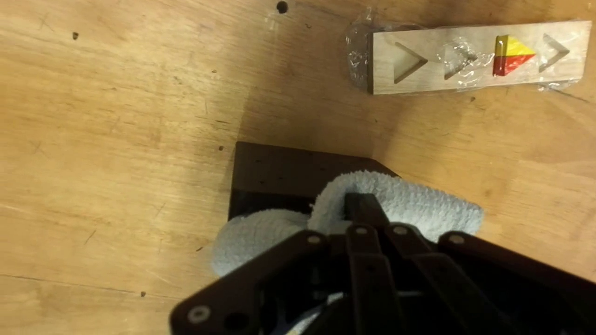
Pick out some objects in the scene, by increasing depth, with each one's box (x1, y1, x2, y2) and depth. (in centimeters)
1. yellow and red triangle: [493, 35, 536, 76], 30.3 cm
2. wooden puzzle board: [368, 21, 591, 94], 30.4 cm

